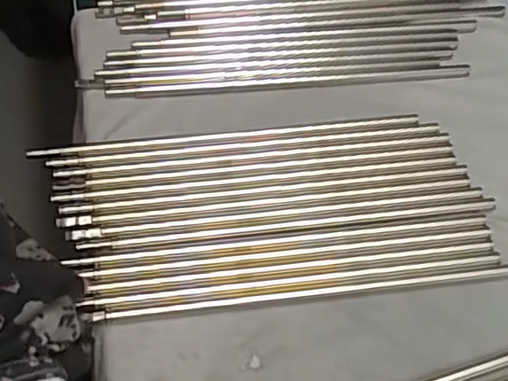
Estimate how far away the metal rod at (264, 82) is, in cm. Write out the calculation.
Edges: (103, 89), (469, 73)
Real size: about 23.6 cm
Size in the image = sqrt((469 - 103)^2 + (89 - 73)^2) = 366 px
Focal length: about 600 px
Distance = focal length * real size / size in the image = 600 * 23.6 / 366 = 38.7 cm
